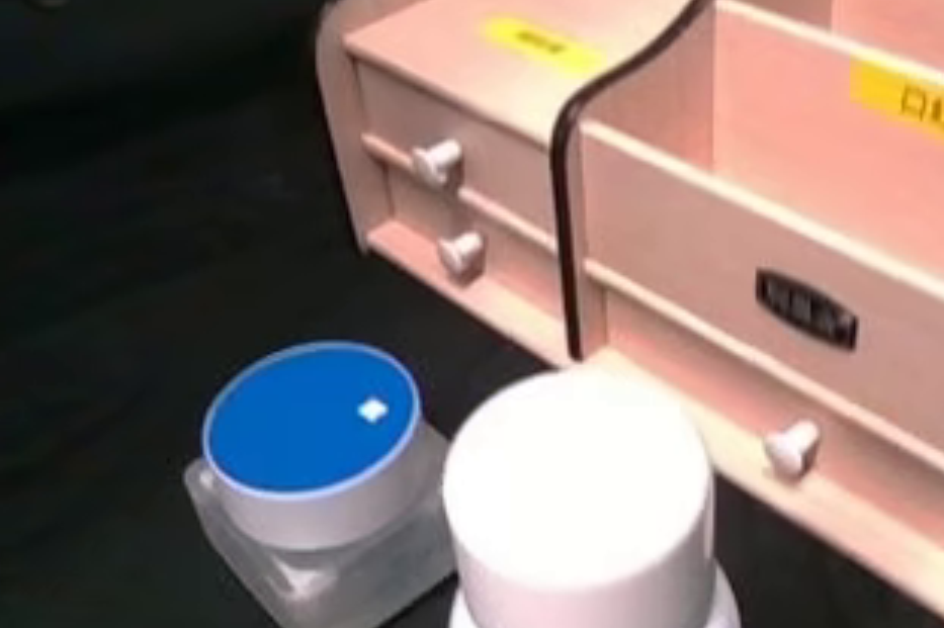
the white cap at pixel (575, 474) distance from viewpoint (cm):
15.6
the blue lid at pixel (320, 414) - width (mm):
54
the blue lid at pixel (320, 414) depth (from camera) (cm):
29.8
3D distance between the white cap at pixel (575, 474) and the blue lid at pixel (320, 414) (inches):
6.1
